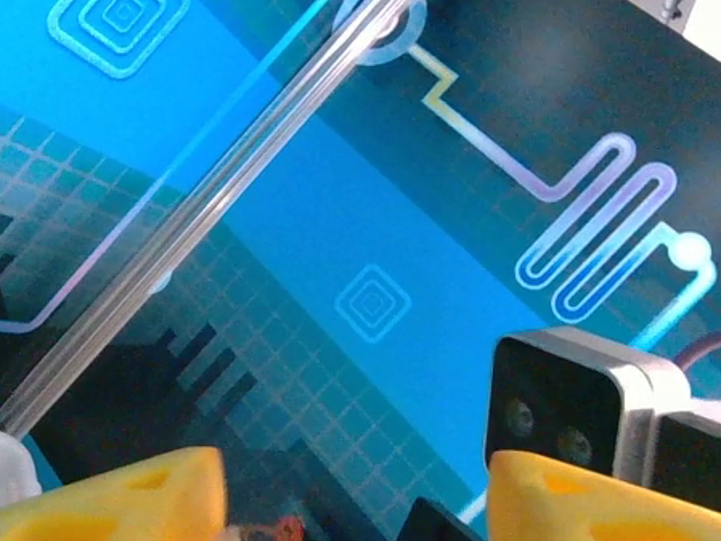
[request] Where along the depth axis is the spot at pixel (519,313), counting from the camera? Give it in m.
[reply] It's 0.701 m away.
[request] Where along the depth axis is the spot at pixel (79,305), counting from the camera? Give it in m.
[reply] It's 0.820 m away.
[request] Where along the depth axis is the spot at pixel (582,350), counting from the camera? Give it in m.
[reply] It's 0.150 m away.
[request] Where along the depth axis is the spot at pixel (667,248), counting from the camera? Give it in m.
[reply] It's 0.664 m away.
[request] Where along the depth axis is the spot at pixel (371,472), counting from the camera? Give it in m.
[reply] It's 0.728 m away.
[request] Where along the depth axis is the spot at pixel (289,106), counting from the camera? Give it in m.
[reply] It's 0.793 m away.
